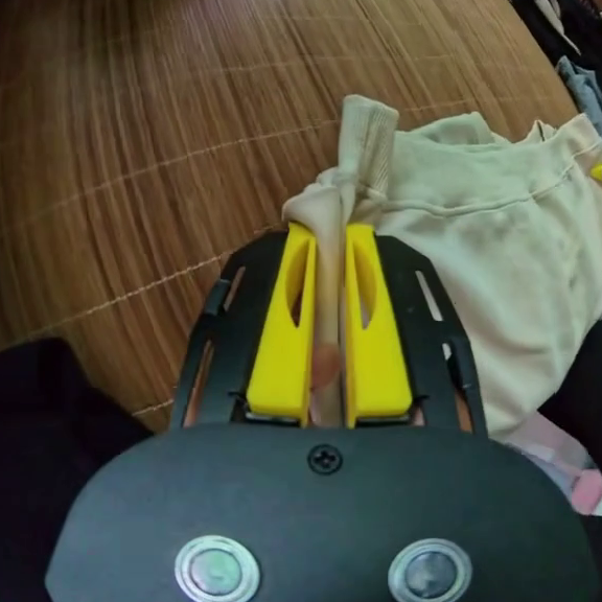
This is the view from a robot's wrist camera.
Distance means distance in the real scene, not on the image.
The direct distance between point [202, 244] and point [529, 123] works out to 117 centimetres.
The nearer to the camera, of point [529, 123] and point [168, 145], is point [168, 145].
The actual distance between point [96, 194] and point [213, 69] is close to 32 centimetres.
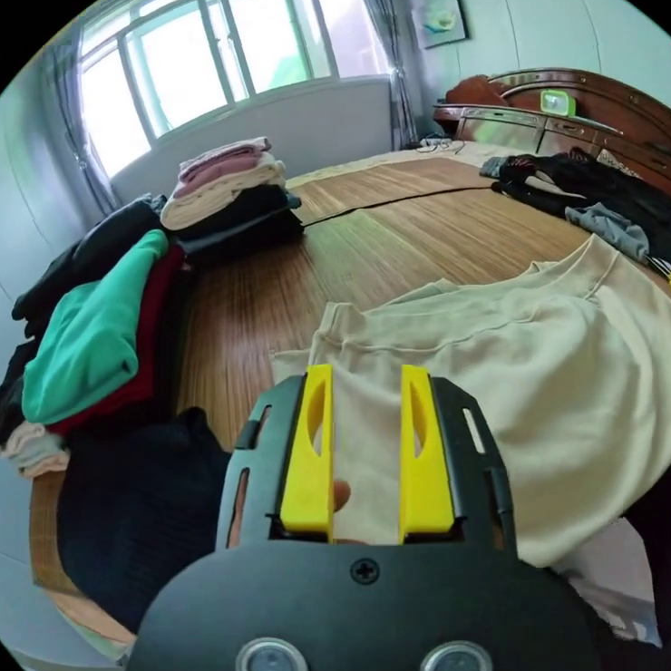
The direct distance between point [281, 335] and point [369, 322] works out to 37 centimetres.
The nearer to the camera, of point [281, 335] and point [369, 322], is point [369, 322].
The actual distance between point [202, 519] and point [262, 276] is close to 117 centimetres.
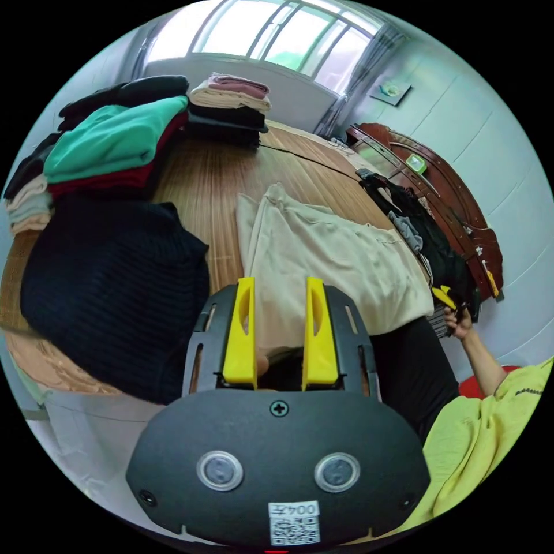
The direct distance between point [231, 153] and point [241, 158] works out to 11 centimetres.
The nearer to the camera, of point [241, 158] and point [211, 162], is point [211, 162].
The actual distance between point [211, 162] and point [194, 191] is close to 43 centimetres.
